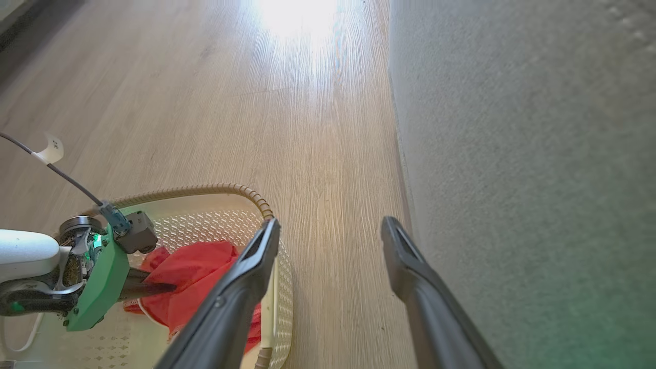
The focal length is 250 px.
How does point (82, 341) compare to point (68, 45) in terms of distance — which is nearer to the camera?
point (82, 341)

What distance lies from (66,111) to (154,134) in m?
0.371

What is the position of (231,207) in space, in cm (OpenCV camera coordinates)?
(-11.6, 2.8, 31.0)

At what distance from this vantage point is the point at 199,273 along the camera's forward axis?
12.59 inches

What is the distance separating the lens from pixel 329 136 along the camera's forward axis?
0.496 meters

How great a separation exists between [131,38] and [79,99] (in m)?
0.282

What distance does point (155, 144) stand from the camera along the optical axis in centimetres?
55.6

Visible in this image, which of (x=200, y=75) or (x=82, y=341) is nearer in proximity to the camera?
(x=82, y=341)

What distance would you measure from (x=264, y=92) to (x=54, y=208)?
514mm

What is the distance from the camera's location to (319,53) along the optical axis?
625 millimetres

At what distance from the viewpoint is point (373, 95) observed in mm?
530

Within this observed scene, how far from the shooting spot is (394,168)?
44.1 cm

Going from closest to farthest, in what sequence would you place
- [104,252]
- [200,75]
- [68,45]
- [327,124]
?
[104,252]
[327,124]
[200,75]
[68,45]

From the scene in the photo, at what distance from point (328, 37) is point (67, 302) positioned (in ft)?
2.275

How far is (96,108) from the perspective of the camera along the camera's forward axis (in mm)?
665

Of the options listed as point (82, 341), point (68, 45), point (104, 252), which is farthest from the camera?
point (68, 45)

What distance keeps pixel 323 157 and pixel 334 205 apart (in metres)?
0.100

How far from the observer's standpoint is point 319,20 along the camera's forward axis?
698 millimetres

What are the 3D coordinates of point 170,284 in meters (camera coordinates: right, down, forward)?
(-0.192, 0.123, 0.309)

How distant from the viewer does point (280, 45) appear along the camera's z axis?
0.666m

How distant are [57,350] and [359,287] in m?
0.362

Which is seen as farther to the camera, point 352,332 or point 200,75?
point 200,75

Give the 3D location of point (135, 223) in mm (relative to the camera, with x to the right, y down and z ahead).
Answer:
(-175, 36, 228)
